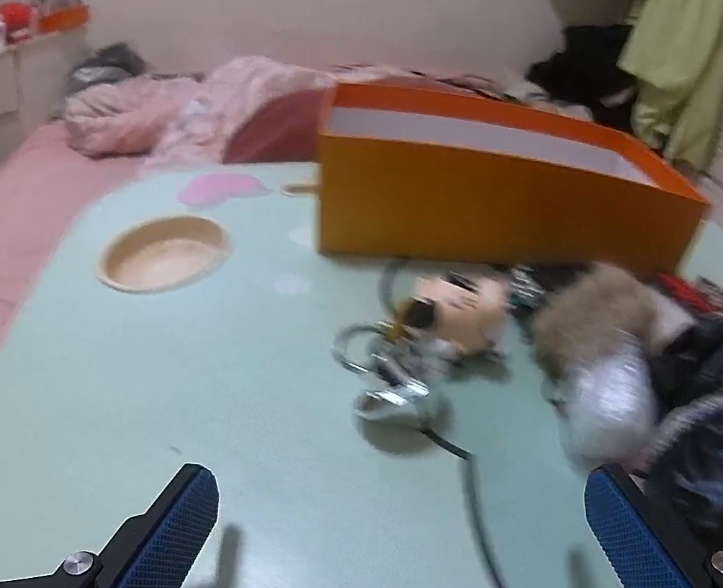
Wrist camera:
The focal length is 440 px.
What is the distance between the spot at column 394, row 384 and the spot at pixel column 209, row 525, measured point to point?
around 0.080 m
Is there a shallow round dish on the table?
Yes, a shallow tan dish is on the table.
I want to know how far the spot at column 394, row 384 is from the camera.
around 0.155 m
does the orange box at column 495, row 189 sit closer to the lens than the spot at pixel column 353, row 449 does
no
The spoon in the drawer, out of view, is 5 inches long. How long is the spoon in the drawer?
The spoon in the drawer is 5 inches long.
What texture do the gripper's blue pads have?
The blue pads have a fine, ridged or dotted texture.
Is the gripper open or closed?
The gripper is open.
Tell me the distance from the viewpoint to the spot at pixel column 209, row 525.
around 0.103 m
